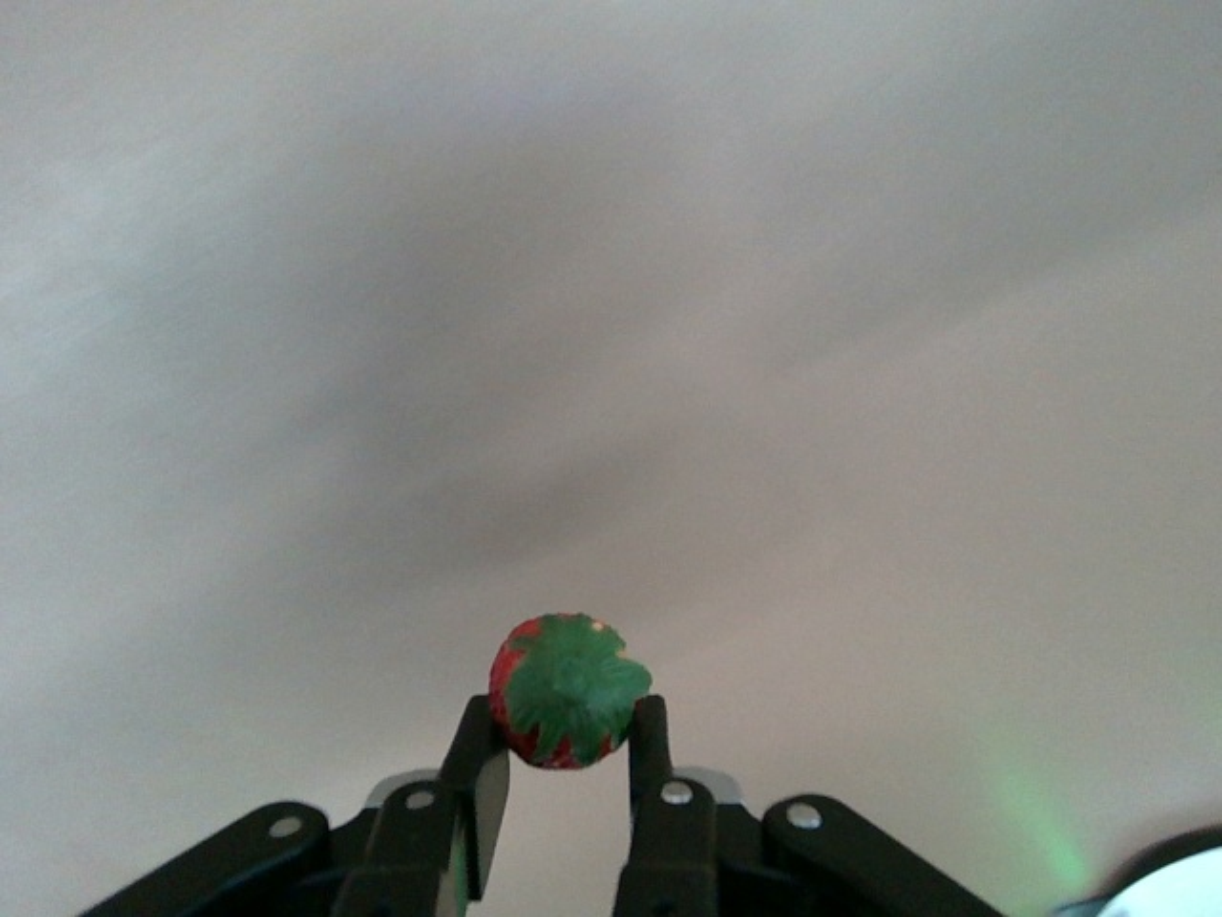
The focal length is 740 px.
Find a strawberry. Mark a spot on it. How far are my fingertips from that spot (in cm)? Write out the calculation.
Where the fingertips would meet: at (566, 730), depth ≈ 16.4 cm
Strawberry: at (566, 688), depth ≈ 13.8 cm
Ahead = object depth - fingertip depth = 13.8 - 16.4 = -2.6 cm
Right of the fingertips ≈ 0.2 cm
Down from the fingertips ≈ -1.7 cm
Straight-line distance = sqrt(ahead^2 + right^2 + down^2) = sqrt((-2.6)^2 + 0.2^2 + (-1.7)^2) = 3.1 cm
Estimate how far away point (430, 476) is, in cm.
27.9
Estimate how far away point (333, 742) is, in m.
0.362
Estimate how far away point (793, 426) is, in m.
0.273
